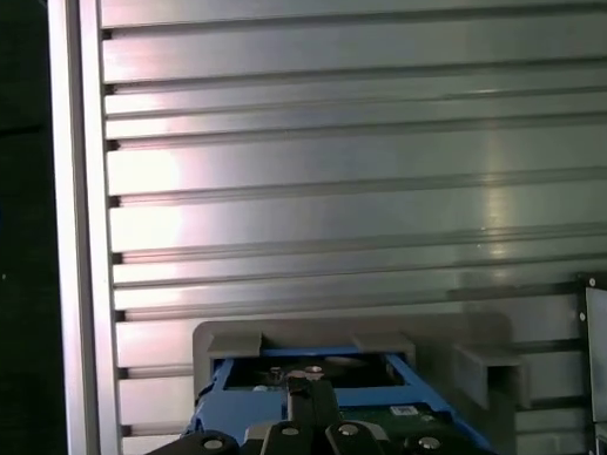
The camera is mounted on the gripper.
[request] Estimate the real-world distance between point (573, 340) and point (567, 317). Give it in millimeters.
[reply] 17 mm
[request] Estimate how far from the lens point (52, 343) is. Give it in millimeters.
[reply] 1100 mm
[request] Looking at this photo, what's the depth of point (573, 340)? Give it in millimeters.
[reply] 334 mm
